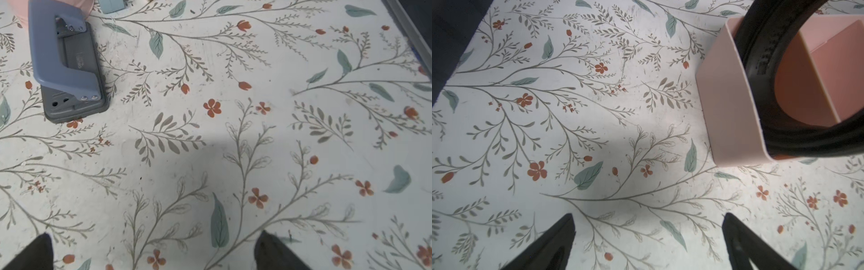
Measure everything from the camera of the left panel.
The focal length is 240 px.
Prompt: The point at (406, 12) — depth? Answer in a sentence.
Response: The point at (406, 12) appears at a camera distance of 364 millimeters.

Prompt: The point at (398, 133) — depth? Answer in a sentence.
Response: The point at (398, 133) appears at a camera distance of 255 millimeters.

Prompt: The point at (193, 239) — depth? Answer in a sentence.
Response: The point at (193, 239) appears at a camera distance of 185 millimeters.

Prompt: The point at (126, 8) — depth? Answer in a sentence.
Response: The point at (126, 8) appears at a camera distance of 257 millimeters.

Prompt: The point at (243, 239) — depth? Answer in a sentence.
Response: The point at (243, 239) appears at a camera distance of 193 millimeters.

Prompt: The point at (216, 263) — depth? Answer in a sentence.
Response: The point at (216, 263) appears at a camera distance of 183 millimeters.

